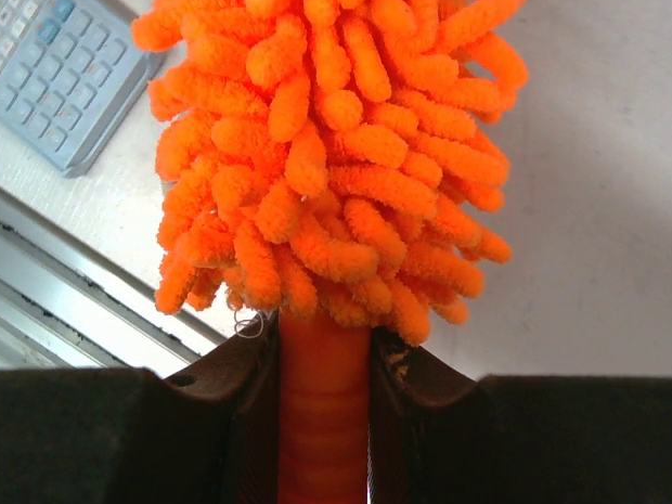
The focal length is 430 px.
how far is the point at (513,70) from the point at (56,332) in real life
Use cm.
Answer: 25.9
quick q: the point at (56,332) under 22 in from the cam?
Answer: yes
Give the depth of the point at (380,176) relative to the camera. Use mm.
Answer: 95
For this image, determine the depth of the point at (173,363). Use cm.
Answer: 23.5
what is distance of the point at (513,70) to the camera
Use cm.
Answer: 10.5
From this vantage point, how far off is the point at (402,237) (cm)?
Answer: 10.3
